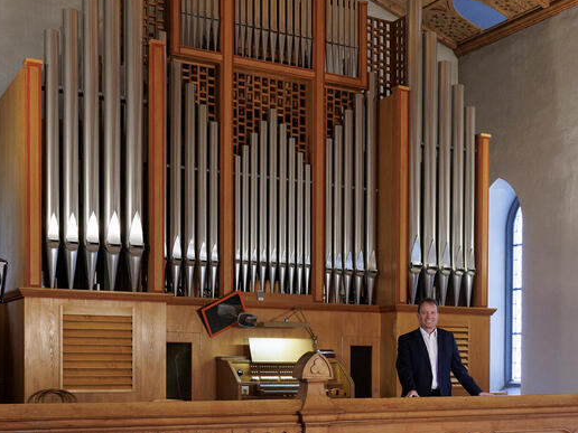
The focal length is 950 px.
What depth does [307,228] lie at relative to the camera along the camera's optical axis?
28.1 feet

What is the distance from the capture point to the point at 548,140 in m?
10.3

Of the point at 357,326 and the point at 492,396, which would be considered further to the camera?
the point at 357,326

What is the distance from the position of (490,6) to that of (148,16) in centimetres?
399

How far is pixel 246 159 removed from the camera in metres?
8.41

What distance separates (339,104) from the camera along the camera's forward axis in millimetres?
9149

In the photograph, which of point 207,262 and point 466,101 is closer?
point 207,262

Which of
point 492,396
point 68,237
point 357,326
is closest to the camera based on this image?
point 492,396

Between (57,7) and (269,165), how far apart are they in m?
2.77

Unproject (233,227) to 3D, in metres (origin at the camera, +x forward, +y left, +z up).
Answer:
(8.21, 0.48, -0.10)

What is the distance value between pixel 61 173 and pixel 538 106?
5.49 metres

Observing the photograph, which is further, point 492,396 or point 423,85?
point 423,85

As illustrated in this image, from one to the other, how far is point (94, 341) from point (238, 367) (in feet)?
4.22

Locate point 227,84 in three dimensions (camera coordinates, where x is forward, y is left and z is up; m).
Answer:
(8.43, 0.53, 1.16)

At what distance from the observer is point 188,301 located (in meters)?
7.94

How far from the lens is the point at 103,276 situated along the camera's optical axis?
7.49 metres

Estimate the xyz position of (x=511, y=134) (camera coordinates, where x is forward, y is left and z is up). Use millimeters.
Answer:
(10845, -2556, 939)

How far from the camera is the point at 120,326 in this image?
7.40 meters

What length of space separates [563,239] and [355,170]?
2.62m

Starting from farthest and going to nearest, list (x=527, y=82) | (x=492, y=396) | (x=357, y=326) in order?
(x=527, y=82)
(x=357, y=326)
(x=492, y=396)

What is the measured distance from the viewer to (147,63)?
821 cm

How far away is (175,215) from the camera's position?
26.0 ft

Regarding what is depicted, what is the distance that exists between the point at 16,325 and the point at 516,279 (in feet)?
20.4
